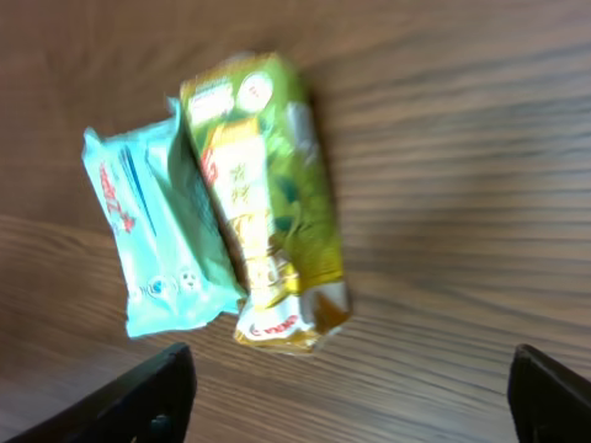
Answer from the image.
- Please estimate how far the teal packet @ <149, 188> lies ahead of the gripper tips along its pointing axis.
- 0.124 m
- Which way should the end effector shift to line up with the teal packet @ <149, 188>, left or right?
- left
